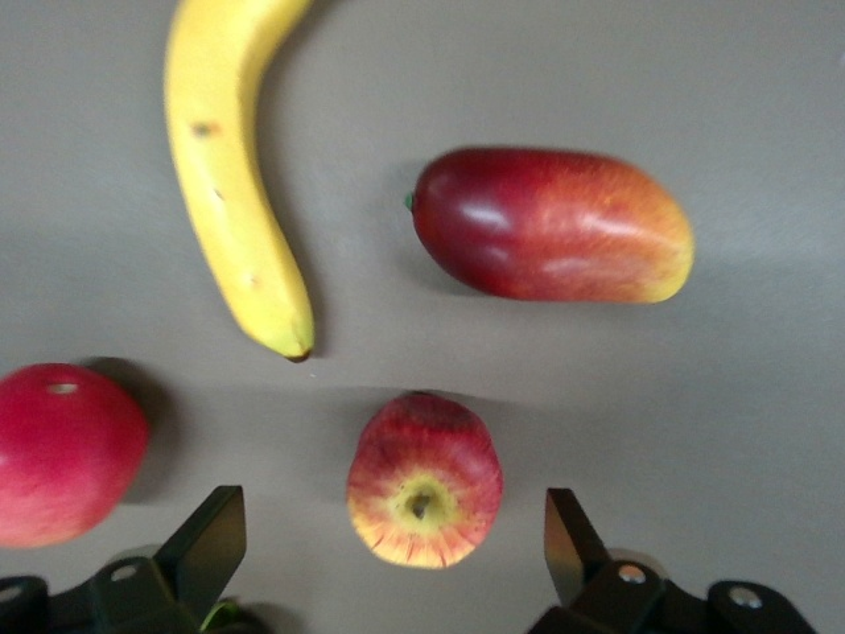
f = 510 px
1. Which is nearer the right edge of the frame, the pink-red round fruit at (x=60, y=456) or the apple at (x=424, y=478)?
The apple.
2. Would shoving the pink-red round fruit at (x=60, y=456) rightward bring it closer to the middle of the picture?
Yes.
